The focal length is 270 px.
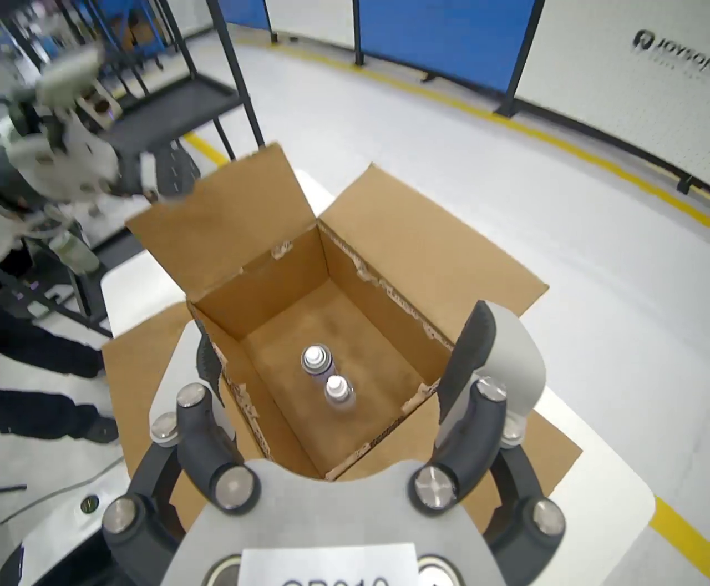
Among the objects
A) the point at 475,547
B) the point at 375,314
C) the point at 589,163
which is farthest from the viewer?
the point at 589,163

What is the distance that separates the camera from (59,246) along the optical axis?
75.2 cm

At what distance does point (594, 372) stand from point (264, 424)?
1.229 metres

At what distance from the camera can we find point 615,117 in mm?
1437

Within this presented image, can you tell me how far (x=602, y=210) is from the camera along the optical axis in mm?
1384

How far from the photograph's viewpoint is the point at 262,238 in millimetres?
400

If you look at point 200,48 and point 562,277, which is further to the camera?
point 200,48

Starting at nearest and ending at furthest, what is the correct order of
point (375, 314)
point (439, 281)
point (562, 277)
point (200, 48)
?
point (439, 281), point (375, 314), point (562, 277), point (200, 48)

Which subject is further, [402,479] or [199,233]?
[199,233]

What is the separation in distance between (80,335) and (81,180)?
1305 millimetres

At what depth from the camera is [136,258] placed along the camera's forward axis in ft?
2.084

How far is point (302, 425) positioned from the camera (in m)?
0.420

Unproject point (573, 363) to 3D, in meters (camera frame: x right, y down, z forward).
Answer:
(0.868, 0.274, 0.991)

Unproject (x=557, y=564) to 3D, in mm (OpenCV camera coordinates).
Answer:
(269, 345, 307)

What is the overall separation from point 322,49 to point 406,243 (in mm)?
3412

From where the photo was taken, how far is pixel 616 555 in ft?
0.985

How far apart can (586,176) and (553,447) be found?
2.007 meters

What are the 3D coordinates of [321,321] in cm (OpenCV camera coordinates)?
(-4.9, 5.6, 50.3)

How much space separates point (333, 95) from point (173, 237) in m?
2.428

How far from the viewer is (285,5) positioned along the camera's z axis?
89.65 inches

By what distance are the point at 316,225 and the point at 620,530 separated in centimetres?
60.4

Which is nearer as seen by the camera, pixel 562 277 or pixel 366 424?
pixel 366 424

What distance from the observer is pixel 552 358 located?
1.009 m
